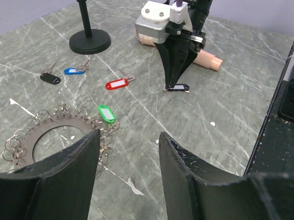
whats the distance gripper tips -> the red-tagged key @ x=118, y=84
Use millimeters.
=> about 283 millimeters
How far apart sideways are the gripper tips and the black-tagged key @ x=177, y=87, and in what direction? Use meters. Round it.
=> 0.09 meters to the right
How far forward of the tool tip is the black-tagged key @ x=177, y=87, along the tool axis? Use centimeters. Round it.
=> about 22 centimeters
